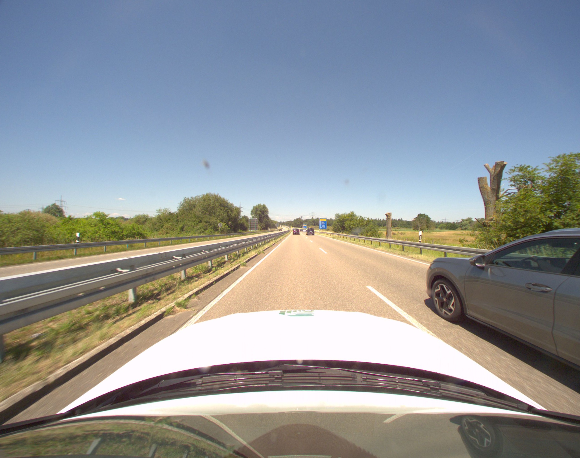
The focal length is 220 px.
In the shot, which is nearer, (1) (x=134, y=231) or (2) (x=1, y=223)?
(2) (x=1, y=223)

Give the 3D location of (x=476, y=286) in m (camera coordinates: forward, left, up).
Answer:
(2.94, -2.46, -0.79)

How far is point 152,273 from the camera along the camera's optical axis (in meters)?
4.62

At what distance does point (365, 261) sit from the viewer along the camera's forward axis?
32.8ft

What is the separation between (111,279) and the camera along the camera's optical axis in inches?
139

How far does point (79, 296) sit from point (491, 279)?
5.52 metres

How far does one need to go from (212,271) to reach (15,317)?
536 centimetres

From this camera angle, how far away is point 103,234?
19.2m

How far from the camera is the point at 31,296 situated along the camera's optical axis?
2.47 m

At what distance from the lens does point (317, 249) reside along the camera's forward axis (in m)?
16.5

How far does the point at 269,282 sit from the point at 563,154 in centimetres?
1659

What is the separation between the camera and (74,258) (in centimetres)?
1213

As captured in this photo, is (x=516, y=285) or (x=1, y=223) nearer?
(x=516, y=285)

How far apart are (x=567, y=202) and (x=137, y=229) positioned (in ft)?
107

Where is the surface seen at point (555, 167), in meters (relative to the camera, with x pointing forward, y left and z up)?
(10.50, -12.62, 2.87)

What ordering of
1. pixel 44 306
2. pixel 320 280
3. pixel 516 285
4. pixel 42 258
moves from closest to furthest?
pixel 516 285 → pixel 44 306 → pixel 320 280 → pixel 42 258

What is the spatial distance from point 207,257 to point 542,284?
295 inches

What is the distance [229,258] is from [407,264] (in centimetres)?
813

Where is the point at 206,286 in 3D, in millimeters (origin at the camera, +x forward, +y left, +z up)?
(5652, 2289, -1518)

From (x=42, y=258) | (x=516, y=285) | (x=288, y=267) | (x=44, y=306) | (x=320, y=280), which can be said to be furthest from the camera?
(x=42, y=258)

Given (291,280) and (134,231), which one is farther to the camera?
(134,231)

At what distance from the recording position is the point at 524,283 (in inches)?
93.8

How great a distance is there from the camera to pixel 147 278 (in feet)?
14.5
